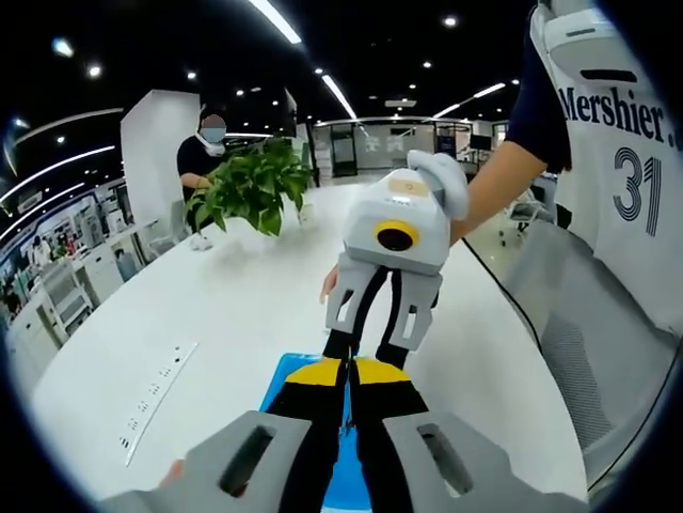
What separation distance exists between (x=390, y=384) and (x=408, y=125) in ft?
21.196

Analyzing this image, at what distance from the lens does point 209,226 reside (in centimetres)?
112.1

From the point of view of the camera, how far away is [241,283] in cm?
50.9

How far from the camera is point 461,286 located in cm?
41.1

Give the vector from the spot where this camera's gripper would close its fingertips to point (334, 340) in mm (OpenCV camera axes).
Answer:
(-11, 2, 42)

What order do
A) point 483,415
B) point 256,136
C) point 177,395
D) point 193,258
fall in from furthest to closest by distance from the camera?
point 256,136, point 193,258, point 177,395, point 483,415

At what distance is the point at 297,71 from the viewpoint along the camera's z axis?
279.4cm

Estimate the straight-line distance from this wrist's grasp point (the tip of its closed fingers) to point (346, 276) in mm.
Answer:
77

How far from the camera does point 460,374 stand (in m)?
0.240

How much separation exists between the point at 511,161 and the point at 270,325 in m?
0.462

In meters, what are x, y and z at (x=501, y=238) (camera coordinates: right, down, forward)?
(1.945, -0.232, 2.302)

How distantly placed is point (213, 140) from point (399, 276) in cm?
158.0

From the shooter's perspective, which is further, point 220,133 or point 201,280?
point 220,133

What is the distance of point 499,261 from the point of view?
1891 millimetres

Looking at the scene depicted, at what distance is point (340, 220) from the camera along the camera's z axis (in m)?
0.874

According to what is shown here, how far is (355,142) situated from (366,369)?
623.2cm

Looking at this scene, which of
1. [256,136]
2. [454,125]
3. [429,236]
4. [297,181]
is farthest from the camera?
[454,125]

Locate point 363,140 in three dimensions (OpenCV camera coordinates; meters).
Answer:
(0.504, -3.119, 5.422)

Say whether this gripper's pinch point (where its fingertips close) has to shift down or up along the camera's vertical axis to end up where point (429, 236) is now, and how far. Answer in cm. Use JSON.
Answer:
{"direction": "up", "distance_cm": 7.2}

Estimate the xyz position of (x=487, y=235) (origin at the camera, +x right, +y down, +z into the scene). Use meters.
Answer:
(1.830, -0.281, 2.464)

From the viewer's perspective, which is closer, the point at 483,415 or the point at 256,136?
the point at 483,415

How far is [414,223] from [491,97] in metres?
5.922

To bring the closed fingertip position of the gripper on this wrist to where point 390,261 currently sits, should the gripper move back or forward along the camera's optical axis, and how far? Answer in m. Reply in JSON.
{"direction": "forward", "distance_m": 0.047}

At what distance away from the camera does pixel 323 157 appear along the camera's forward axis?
18.588 feet

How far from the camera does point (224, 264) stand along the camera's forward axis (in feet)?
2.020

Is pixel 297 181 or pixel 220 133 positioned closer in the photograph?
pixel 297 181

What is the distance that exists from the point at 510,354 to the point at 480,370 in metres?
0.061
